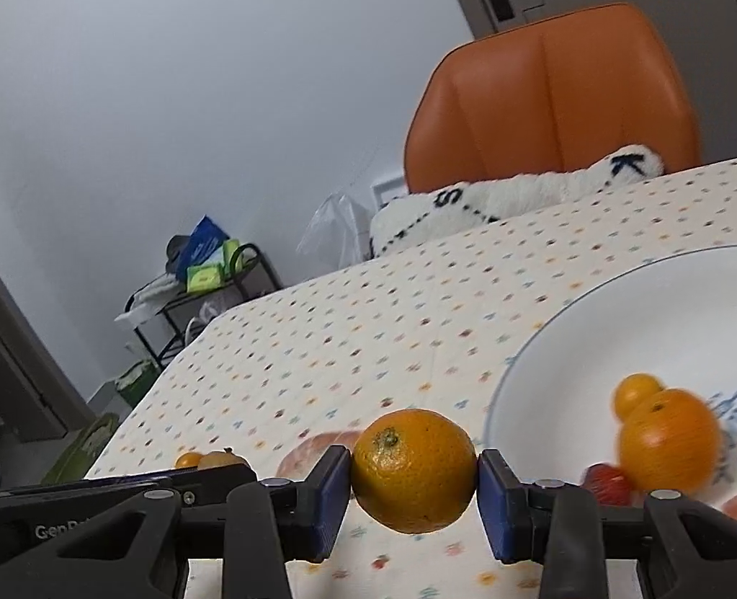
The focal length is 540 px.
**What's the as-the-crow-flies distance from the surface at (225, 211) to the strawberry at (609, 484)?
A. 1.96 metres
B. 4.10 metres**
A. 1.96 metres

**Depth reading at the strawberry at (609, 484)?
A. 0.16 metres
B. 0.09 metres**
A. 0.16 metres

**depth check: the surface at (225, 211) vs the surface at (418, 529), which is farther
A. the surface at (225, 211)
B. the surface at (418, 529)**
A. the surface at (225, 211)

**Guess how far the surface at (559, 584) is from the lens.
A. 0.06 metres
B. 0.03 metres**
A. 0.06 metres

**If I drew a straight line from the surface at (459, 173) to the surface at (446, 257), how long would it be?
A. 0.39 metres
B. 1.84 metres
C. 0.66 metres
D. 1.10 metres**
A. 0.39 metres

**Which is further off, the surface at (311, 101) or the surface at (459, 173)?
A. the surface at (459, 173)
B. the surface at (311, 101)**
B. the surface at (311, 101)

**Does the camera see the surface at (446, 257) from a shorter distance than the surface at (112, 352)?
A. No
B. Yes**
B. Yes

